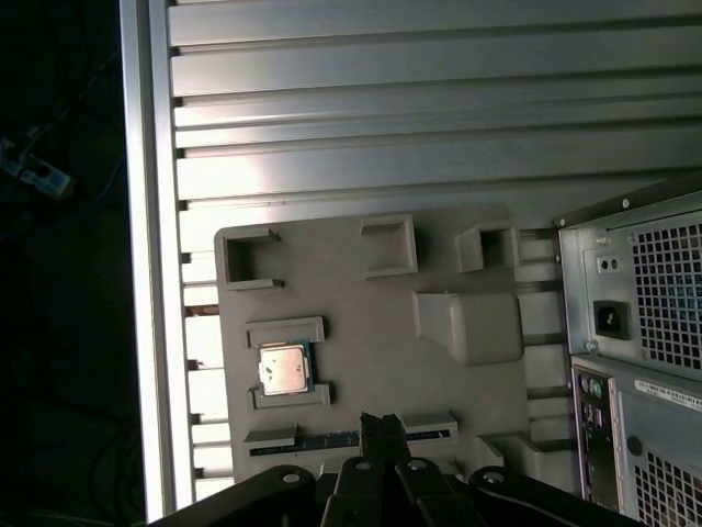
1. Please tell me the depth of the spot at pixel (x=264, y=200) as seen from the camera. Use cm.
About 32.6 centimeters.
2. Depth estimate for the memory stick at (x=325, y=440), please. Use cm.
About 30.4 centimeters.
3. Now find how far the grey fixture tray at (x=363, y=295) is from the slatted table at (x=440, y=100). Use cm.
About 15.9 centimeters.
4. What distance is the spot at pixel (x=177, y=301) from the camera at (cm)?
About 32.2 centimeters.
